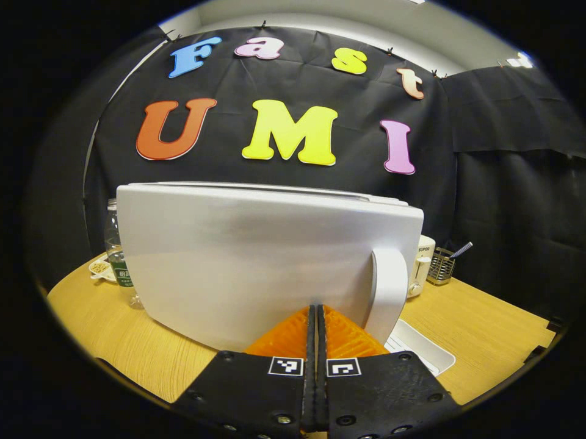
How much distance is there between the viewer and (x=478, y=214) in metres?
0.613

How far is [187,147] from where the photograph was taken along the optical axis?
22.03 inches

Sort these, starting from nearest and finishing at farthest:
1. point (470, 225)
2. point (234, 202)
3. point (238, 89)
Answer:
point (234, 202) < point (238, 89) < point (470, 225)

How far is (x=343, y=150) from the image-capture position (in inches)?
26.42

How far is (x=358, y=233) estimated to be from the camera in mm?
129

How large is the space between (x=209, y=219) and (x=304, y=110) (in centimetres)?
69.2

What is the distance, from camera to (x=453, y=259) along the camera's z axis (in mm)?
371

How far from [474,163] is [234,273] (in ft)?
3.620

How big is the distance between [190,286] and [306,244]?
11.8 centimetres

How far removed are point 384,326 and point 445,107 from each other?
1296 mm

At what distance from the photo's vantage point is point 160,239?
0.147 meters

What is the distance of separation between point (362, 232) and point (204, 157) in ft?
2.053

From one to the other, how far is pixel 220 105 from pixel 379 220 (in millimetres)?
731

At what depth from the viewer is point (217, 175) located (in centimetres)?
60.4

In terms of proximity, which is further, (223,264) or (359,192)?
(359,192)

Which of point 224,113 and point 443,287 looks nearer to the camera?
point 443,287

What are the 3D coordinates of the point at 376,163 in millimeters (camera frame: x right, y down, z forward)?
(314, -248, 674)

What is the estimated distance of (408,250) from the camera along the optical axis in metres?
0.128

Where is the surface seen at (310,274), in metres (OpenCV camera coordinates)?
(0.012, 0.045, 0.137)

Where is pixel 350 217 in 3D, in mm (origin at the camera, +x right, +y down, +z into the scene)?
(39, -1, 128)

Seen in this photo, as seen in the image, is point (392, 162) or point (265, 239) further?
point (392, 162)

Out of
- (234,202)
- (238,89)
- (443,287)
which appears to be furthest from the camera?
(238,89)

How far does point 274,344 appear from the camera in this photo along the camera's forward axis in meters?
0.085
